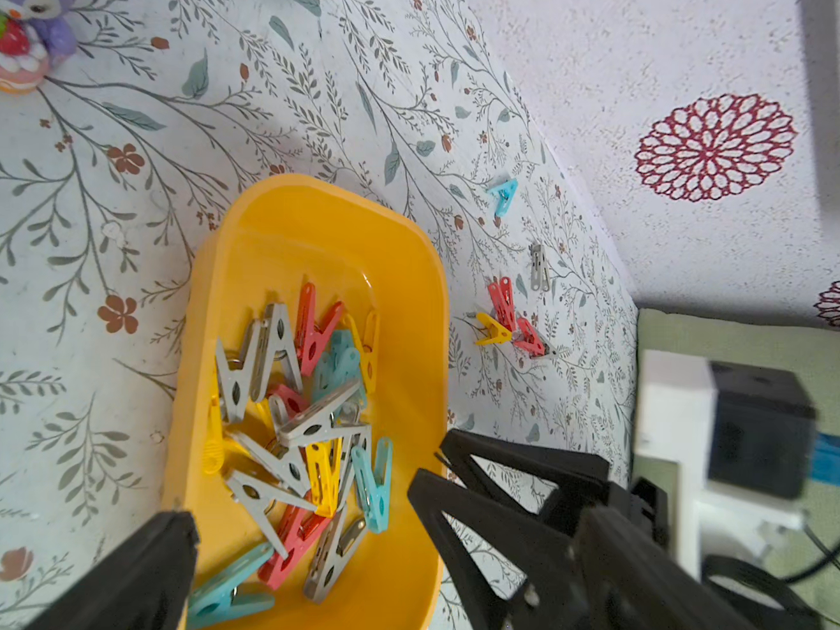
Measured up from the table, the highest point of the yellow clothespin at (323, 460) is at 0.04 m.
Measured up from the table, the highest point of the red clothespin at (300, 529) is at 0.02 m.
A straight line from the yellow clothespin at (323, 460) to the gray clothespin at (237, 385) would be 0.06 m long.
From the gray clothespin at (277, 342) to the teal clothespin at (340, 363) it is 0.05 m.
